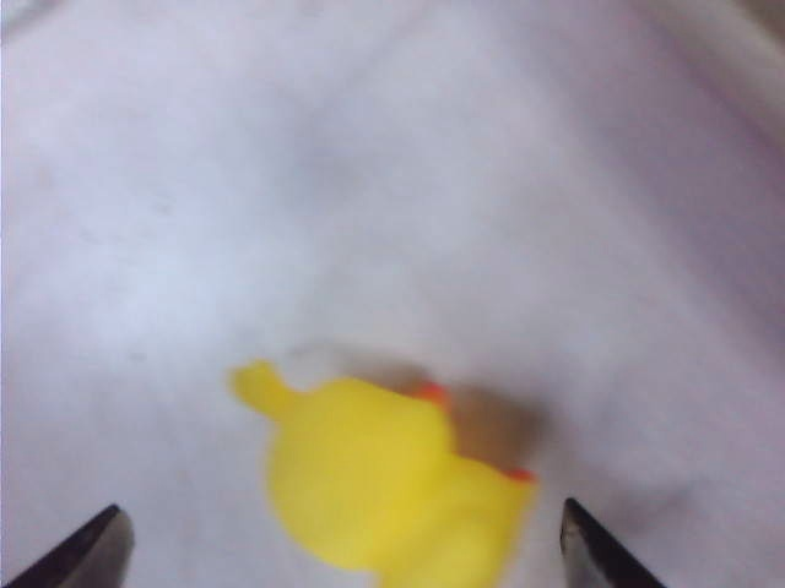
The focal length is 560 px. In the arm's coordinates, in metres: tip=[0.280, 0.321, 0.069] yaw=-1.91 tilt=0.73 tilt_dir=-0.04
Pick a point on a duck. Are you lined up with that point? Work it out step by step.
Duck: pixel (379, 484)
Where the gripper would land, going straight down: (351, 506)
Gap right in the picture ≈ 0.005 m
Gap up in the picture ≈ 0.004 m
Picture right, in the arm's axes = (cos(yaw), sin(yaw)) = (cos(-1.91), sin(-1.91)) = (-0.333, -0.943)
Picture up, in the arm's axes = (-sin(yaw), cos(yaw)) = (0.943, -0.333)
Move = gap right × picture right + gap up × picture up = 0.005 × (-0.333, -0.943) + 0.004 × (0.943, -0.333) = (0.002, -0.006) m
Goal = tip + move = (0.280, 0.321) + (0.002, -0.006) = (0.282, 0.315) m
Distance to move = √(0.002² + (-0.006)²) = 0.006 m
Lined up (within 0.02 m)? 0.006 < 0.02, so yes
